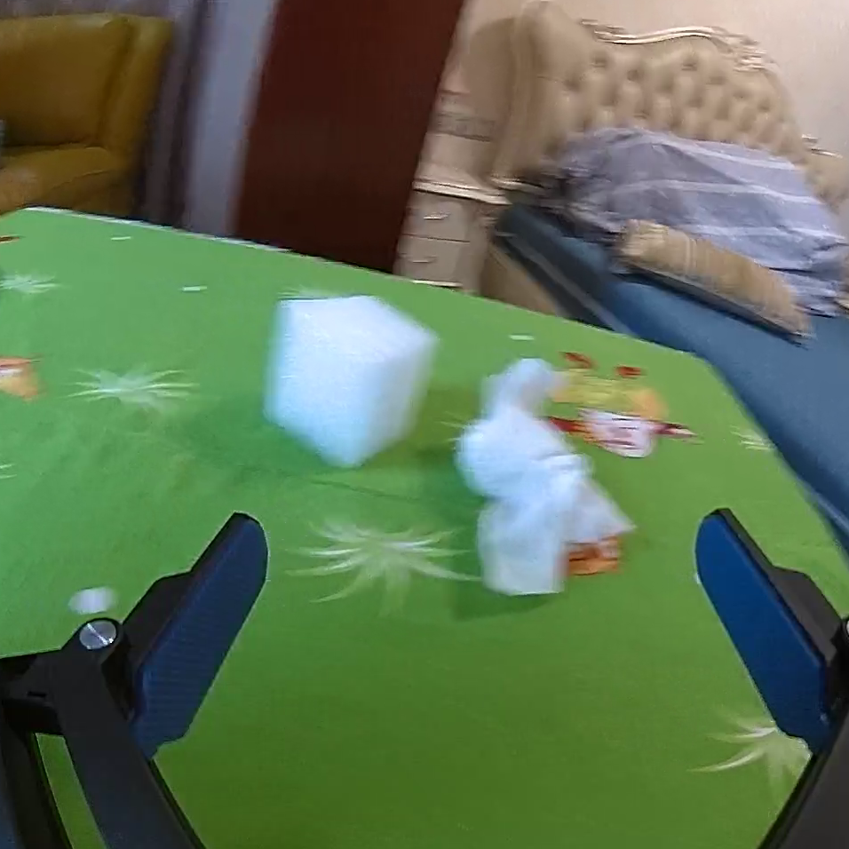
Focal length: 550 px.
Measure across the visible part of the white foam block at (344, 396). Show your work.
True size ≈ 8.4 cm
Edge pixels: (334, 463), (360, 297)
Size in the image = √((360 - 334)² + (463 - 297)²) = 168 px
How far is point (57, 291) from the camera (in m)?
0.324
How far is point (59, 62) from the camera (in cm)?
100.1
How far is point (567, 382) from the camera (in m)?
0.415
